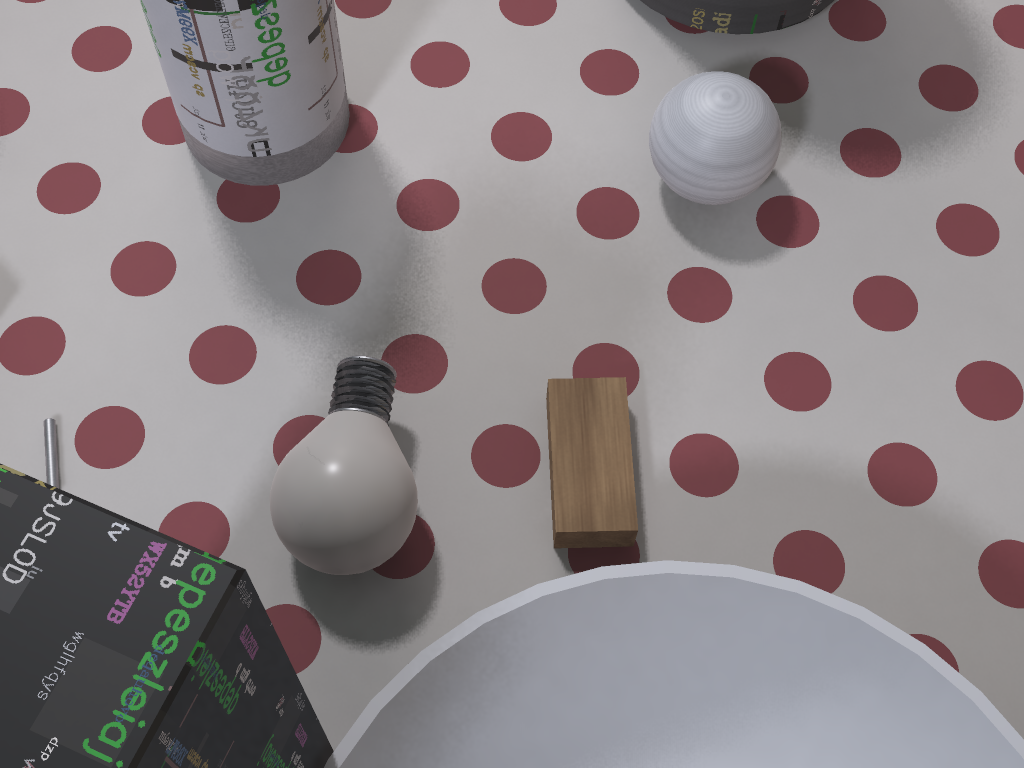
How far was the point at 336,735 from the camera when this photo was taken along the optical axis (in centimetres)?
33.9

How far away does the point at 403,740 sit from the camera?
297mm

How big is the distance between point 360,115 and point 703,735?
22.3cm

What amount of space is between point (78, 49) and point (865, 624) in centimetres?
31.1

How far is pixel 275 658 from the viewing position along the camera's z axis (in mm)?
215

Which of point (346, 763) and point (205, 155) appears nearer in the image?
point (346, 763)

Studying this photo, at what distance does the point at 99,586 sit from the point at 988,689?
0.252m

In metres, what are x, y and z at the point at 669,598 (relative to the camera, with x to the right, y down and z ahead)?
(0.036, 0.050, 0.307)

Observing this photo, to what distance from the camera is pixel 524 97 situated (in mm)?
434

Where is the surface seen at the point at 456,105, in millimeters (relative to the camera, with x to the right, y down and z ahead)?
(-18, -91, 432)

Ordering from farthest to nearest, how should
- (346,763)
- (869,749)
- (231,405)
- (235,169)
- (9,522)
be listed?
(235,169) > (231,405) > (869,749) > (346,763) > (9,522)

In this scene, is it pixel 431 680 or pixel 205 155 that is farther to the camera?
pixel 205 155

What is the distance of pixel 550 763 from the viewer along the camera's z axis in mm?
323

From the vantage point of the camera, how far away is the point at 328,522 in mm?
329

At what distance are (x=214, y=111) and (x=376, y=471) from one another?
0.410 feet

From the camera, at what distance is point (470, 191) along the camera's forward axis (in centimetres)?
41.6

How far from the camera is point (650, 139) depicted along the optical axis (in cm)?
40.1

